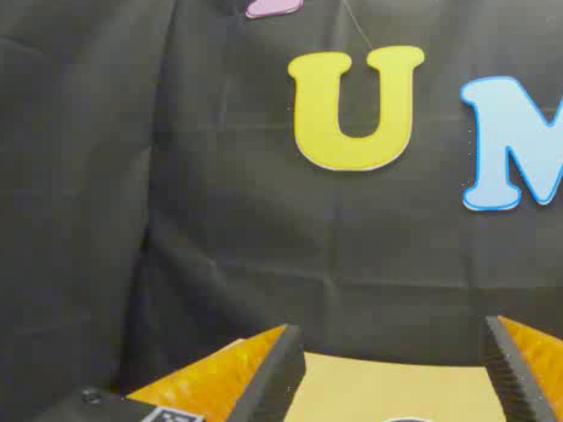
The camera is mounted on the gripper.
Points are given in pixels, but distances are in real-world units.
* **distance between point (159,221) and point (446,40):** 83.8 cm
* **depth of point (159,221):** 99.1 cm
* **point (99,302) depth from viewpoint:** 88.1 cm
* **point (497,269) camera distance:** 61.8 cm
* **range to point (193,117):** 93.0 cm
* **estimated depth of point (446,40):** 63.0 cm
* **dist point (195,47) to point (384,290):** 80.3 cm
